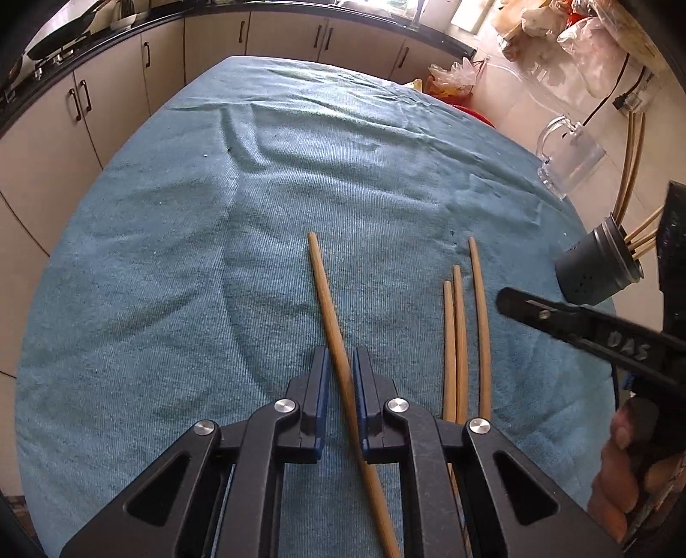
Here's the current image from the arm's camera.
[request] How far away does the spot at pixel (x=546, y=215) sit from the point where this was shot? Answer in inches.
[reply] 11.2in
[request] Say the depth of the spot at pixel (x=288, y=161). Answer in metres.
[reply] 0.186m
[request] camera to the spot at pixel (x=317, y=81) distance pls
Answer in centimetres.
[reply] 27.9cm
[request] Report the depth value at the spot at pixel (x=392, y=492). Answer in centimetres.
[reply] 10.4cm
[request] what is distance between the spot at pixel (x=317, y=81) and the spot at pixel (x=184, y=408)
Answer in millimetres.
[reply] 383mm
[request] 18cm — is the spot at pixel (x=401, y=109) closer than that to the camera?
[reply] no
